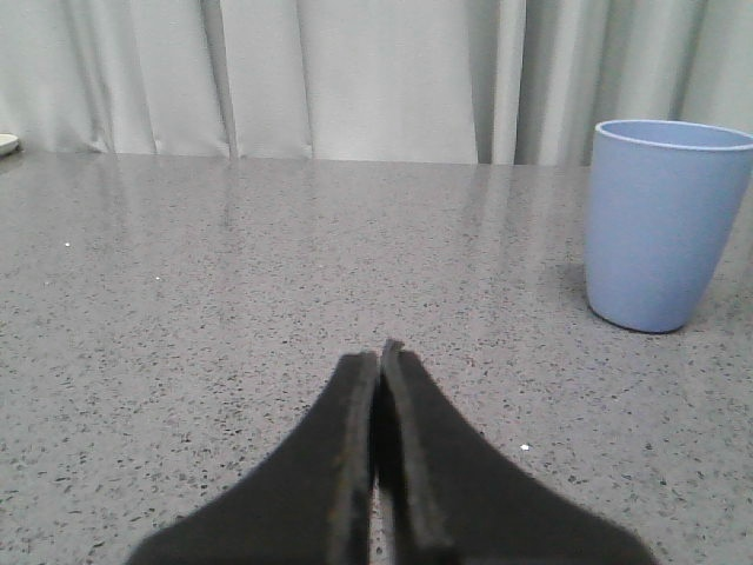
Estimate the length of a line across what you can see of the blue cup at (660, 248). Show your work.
Actual span ≈ 12.0 cm
Endpoints: (650, 332), (677, 122)
Span in the image = √((677 − 650)² + (332 − 122)²) = 212 px
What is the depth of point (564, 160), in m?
0.701
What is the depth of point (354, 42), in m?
0.642
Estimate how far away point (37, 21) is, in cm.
62.3
